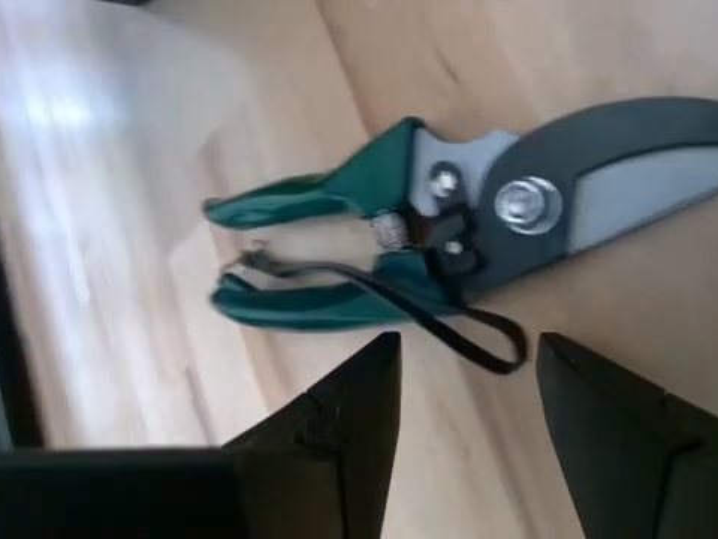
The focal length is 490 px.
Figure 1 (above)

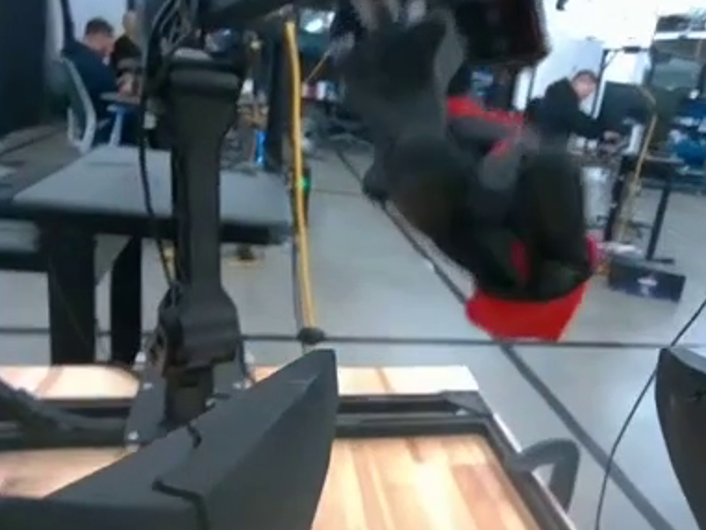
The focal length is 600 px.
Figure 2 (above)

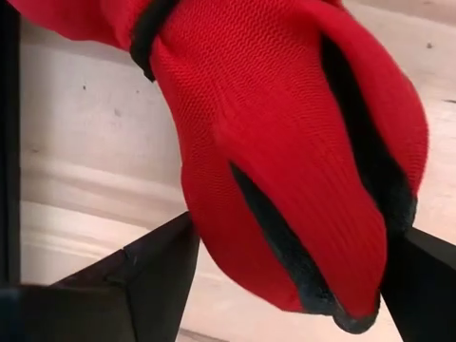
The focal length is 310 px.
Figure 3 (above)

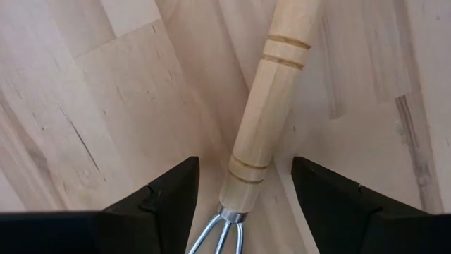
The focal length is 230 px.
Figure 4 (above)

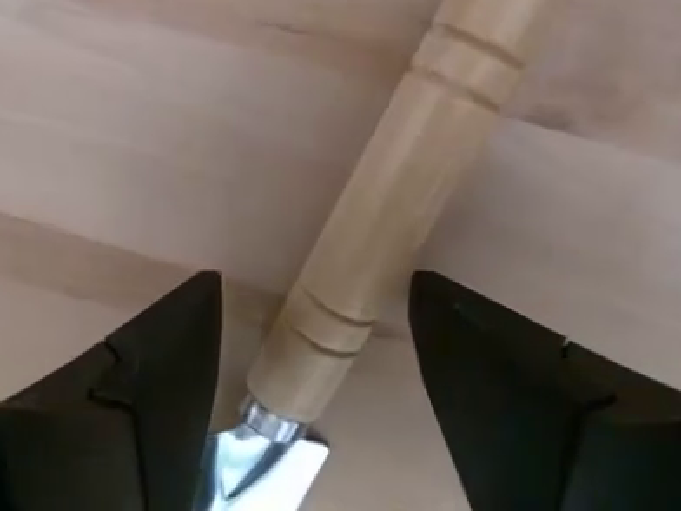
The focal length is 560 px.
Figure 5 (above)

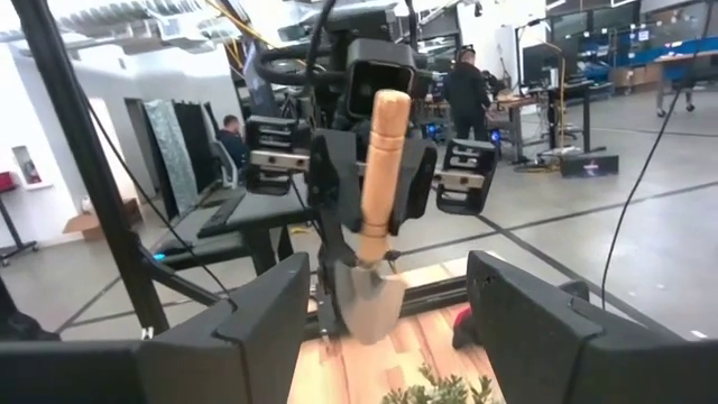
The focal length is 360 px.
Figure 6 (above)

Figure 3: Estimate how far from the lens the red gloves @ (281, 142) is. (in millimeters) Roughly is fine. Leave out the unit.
66
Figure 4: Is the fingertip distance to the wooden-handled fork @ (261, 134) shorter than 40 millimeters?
yes
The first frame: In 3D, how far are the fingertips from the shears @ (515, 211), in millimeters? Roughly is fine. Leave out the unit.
34
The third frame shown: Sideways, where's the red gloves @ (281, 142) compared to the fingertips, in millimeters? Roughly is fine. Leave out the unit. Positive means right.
-4
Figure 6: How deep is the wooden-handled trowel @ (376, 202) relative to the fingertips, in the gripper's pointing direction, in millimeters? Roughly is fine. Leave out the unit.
85
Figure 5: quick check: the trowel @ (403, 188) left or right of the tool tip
right
